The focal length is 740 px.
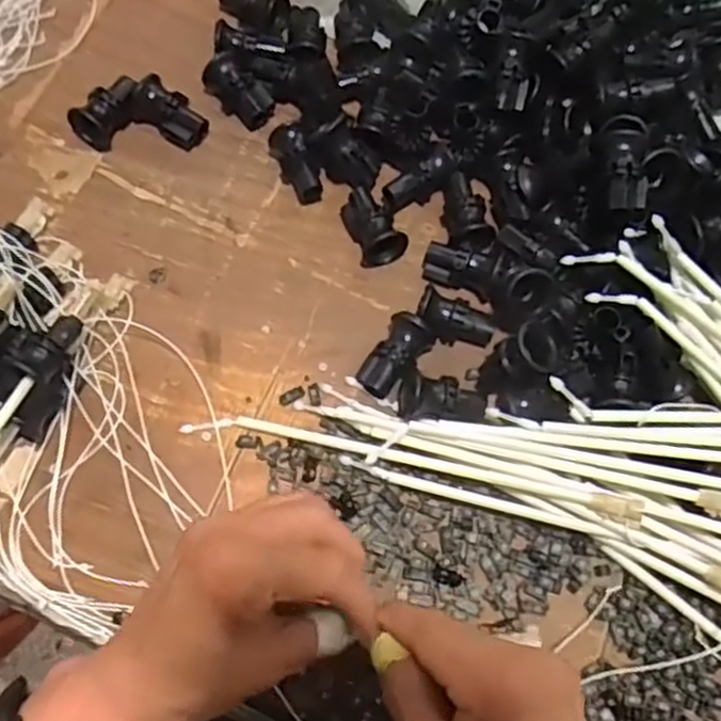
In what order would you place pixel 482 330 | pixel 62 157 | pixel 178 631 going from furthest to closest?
1. pixel 62 157
2. pixel 482 330
3. pixel 178 631

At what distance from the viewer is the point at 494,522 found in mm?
406

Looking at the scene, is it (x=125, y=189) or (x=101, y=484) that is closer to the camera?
(x=101, y=484)

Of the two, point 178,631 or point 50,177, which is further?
point 50,177

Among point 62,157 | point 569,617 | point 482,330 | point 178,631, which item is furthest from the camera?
point 62,157

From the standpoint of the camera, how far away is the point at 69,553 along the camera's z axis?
0.391 metres

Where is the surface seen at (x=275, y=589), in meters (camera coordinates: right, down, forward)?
(-0.032, 0.087, 0.282)

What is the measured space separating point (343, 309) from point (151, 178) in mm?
155

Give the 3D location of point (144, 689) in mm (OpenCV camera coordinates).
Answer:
(-81, 123, 277)

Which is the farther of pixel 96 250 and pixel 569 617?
pixel 96 250

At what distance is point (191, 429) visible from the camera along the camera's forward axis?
419 mm

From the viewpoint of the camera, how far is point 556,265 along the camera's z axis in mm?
434

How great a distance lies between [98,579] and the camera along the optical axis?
0.387 metres

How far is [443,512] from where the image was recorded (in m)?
0.409

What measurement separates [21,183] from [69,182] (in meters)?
0.029

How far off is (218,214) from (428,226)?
13.4 cm

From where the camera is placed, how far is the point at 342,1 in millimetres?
513

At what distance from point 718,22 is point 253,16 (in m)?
0.307

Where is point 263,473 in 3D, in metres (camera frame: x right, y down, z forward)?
(-0.054, 0.063, 0.414)

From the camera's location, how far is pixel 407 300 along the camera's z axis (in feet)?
1.506

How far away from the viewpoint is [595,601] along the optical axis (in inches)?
15.41

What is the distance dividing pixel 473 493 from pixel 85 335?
239 millimetres

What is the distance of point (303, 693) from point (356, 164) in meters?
0.309
